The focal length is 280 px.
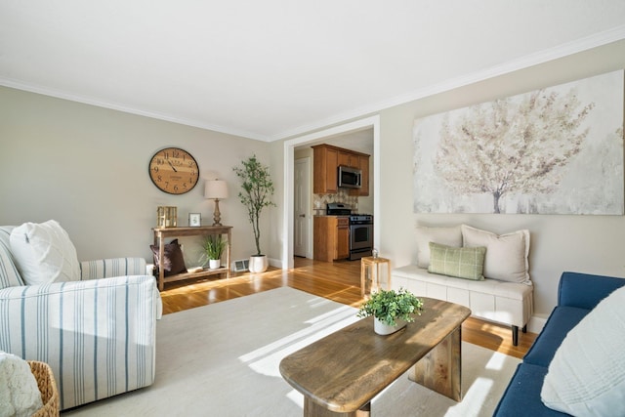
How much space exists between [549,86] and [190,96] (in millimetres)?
3719

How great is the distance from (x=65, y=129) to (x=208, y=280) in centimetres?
264

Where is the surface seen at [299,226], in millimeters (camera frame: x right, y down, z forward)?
(-302, 402, 6336)

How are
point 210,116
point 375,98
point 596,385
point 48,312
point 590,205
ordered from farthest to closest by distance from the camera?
1. point 210,116
2. point 375,98
3. point 590,205
4. point 48,312
5. point 596,385

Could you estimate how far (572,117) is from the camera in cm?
231

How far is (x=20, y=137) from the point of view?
3.07 m

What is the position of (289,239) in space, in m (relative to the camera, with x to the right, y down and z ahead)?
(-0.42, 0.57, 5.08)

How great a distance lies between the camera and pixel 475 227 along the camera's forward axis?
286cm

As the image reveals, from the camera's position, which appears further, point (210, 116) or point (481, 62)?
point (210, 116)

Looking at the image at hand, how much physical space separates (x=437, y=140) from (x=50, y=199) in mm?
4520

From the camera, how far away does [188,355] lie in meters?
2.04

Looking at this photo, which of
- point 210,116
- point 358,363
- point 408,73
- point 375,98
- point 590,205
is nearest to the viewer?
point 358,363

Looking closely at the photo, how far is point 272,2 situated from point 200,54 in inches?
37.8

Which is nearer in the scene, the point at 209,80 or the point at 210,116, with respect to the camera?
the point at 209,80

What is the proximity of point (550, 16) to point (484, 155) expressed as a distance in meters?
1.16

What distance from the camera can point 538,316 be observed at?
2449mm

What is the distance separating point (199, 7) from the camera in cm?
191

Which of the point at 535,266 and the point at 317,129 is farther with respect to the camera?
the point at 317,129

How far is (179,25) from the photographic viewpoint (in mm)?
2096

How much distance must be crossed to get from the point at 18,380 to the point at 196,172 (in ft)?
12.3

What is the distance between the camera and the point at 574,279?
176cm

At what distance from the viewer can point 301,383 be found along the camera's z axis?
3.21 ft

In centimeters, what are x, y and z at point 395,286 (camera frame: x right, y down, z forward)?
(90, 85, 301)
